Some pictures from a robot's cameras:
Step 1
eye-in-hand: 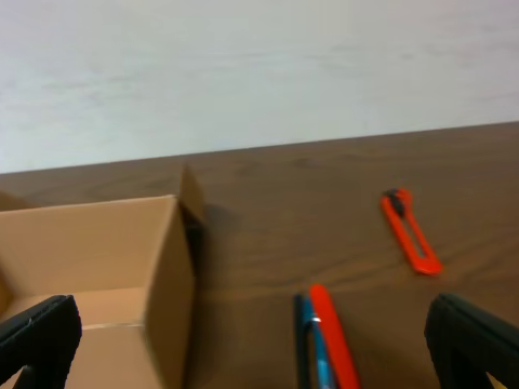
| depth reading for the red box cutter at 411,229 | 382 millimetres. |
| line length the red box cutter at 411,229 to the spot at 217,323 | 227 millimetres. |
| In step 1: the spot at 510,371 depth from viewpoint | 70 millimetres. |
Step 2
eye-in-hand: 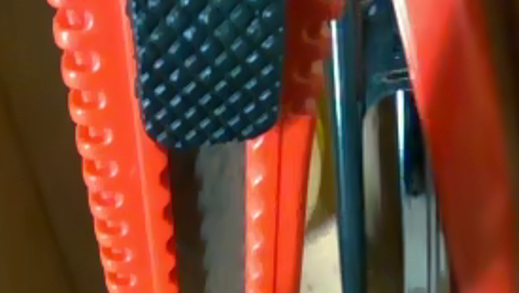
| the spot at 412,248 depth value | 150 millimetres. |
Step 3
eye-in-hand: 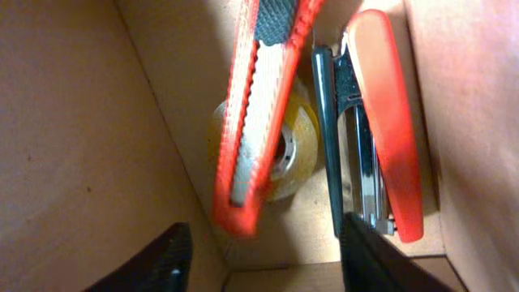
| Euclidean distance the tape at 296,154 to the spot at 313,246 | 71 millimetres. |
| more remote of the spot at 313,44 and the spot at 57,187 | The spot at 313,44. |
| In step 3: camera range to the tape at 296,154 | 121 millimetres. |
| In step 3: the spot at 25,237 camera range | 86 millimetres. |
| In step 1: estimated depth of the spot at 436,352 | 94 millimetres. |
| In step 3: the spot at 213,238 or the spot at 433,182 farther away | The spot at 213,238. |
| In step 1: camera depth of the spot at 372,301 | 310 millimetres. |
